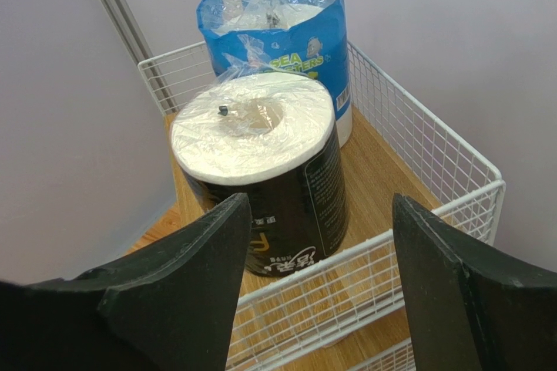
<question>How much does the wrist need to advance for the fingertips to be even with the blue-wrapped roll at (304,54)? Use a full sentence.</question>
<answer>Along the tool axis, the blue-wrapped roll at (304,54) sits beyond the tool tip by 138 millimetres.</answer>
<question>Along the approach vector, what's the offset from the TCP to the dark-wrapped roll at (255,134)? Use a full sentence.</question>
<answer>Measured along the approach axis, the fingertips are short of the dark-wrapped roll at (255,134) by 64 millimetres.</answer>
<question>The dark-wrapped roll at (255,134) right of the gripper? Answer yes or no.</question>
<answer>No.</answer>
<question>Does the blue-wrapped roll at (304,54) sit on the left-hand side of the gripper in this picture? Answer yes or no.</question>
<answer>Yes.</answer>
